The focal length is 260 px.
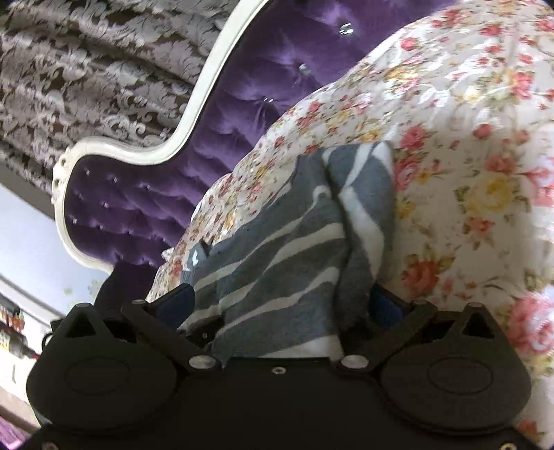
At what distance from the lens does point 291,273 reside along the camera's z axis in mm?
156

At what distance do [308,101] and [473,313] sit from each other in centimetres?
35.1

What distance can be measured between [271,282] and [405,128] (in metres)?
0.15

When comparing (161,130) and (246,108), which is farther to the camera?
(161,130)

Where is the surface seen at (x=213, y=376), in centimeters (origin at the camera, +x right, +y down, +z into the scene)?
(-1.5, 3.5, 5.1)

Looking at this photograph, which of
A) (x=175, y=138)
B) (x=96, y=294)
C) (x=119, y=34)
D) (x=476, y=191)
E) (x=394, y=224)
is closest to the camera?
(x=476, y=191)

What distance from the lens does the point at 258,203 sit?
13.09 inches

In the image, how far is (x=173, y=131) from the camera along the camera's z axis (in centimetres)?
58.3

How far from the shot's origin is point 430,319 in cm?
7.3

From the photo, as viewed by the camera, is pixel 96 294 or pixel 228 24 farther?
pixel 96 294

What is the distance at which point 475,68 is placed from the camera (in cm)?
12.3

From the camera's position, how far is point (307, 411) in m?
0.04

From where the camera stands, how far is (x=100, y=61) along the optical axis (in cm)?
35.9

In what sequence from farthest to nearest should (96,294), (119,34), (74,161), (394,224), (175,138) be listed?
(96,294)
(74,161)
(175,138)
(119,34)
(394,224)

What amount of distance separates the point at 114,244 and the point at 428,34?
935mm

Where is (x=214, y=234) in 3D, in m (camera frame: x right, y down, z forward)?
(-0.107, 0.014, 0.412)

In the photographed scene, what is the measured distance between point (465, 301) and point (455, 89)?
14.8cm

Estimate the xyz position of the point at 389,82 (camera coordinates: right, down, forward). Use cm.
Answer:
(10.8, -14.3, 21.2)

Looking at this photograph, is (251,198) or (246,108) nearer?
(251,198)

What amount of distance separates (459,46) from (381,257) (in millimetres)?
204

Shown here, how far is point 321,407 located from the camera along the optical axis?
0.04 meters

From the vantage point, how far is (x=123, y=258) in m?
0.75

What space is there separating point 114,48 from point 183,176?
0.36 metres
